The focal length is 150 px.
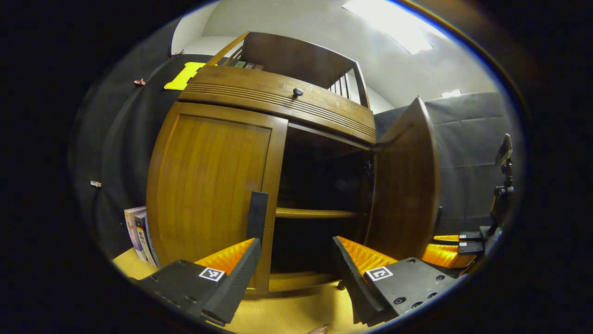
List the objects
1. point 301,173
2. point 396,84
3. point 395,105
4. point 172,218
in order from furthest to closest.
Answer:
point 395,105, point 396,84, point 301,173, point 172,218

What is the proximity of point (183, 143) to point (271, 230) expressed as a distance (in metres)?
0.270

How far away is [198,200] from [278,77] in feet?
1.276

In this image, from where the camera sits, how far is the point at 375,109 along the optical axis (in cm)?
177.1

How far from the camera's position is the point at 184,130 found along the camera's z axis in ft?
0.775

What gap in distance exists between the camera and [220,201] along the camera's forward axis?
25.3 centimetres

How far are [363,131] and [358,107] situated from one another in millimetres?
102

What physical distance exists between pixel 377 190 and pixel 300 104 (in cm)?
33.1

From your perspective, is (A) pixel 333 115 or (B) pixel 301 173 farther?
(B) pixel 301 173

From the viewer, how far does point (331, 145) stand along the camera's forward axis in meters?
0.436

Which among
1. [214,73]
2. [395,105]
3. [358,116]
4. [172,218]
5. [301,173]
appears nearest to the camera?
[172,218]

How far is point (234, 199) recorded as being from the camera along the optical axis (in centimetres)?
26.3

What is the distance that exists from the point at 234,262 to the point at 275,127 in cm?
28.3

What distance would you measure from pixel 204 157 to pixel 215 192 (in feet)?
0.261

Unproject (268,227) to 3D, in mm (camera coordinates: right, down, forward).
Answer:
(-53, 132, 274)

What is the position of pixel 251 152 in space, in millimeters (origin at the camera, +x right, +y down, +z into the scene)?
(-85, -37, 284)

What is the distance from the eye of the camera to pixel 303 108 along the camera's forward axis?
33.3 cm

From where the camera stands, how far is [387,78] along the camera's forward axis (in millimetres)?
1502

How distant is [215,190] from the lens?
0.252 metres

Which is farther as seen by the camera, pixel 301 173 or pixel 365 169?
pixel 301 173

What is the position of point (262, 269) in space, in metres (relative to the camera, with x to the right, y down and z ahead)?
(-0.070, 0.254, 0.253)

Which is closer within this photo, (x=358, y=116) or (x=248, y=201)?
(x=248, y=201)

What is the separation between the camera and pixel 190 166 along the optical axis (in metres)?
0.238
